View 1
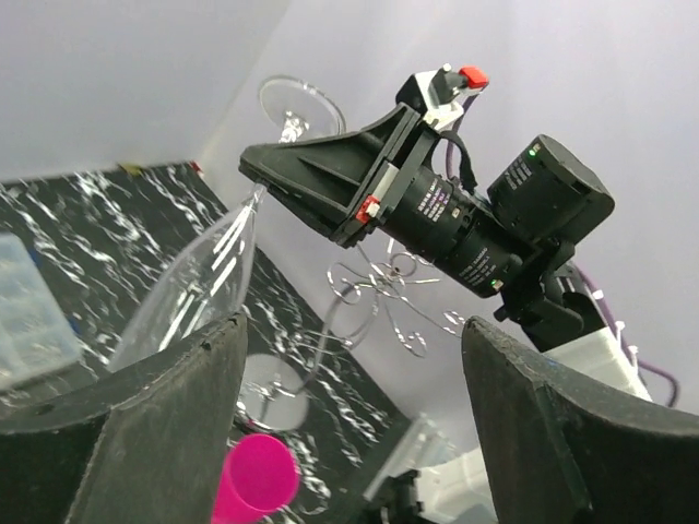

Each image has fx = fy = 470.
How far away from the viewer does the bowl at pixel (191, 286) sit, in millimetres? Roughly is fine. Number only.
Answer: 272
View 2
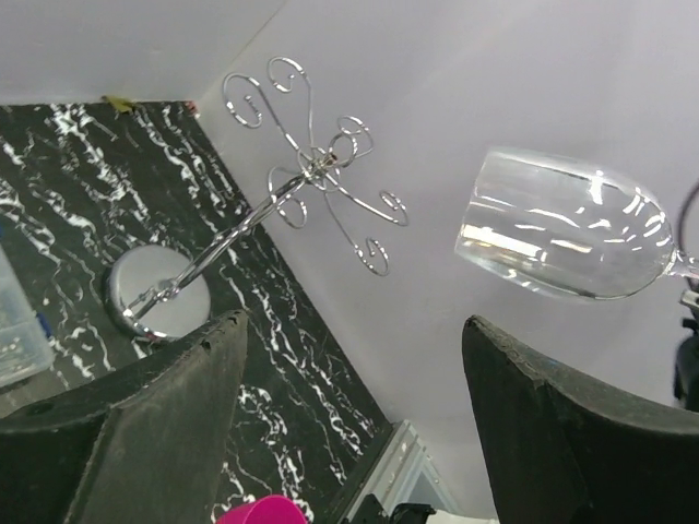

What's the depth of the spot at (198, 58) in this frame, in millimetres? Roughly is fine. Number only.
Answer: 781
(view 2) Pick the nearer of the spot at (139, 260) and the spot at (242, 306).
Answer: spot at (139, 260)
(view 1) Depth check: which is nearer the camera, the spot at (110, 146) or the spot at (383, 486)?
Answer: spot at (383, 486)
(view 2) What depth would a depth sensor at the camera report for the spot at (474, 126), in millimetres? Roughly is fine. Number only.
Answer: 679
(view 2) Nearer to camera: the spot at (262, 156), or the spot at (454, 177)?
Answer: spot at (454, 177)
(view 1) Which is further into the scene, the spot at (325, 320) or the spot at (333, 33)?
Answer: spot at (325, 320)
